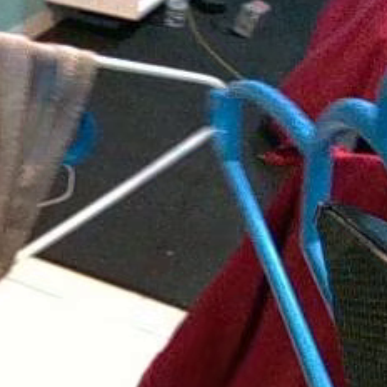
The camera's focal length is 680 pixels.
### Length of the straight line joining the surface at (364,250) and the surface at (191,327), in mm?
Around 258 mm.

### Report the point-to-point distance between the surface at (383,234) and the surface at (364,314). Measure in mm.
Around 11 mm.

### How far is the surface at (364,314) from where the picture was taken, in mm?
Around 102 mm.

